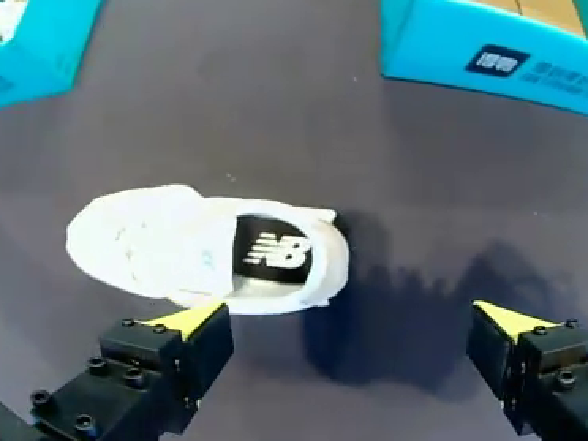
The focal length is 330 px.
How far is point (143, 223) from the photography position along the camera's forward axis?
0.888 ft

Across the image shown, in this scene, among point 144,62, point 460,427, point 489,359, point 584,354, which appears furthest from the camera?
point 144,62

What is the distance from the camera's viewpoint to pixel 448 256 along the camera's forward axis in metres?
0.32

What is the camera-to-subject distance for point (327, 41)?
340 mm

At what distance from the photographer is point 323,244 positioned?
0.702 ft

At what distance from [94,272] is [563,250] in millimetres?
525

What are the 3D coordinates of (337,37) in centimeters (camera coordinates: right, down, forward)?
(4.4, -21.1, 34.0)

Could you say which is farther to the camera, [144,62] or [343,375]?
[144,62]

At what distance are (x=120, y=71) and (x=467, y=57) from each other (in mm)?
406

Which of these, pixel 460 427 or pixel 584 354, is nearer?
pixel 584 354

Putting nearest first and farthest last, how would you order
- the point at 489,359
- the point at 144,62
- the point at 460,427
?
the point at 489,359 → the point at 460,427 → the point at 144,62

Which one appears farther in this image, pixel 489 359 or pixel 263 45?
pixel 263 45

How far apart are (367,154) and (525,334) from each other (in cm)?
27.7

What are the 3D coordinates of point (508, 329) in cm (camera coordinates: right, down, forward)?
(6.3, 3.5, 8.2)

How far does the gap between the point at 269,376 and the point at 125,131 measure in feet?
1.03

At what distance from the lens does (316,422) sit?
1.039 ft

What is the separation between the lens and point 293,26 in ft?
1.13

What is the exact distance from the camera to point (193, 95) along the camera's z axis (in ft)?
1.13

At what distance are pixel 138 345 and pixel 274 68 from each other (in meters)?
0.33

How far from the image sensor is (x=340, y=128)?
334mm

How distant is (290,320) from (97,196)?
0.26 m

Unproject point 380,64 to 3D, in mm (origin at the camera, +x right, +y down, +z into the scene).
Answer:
(93, -176, 335)

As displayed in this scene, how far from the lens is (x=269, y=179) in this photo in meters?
0.34
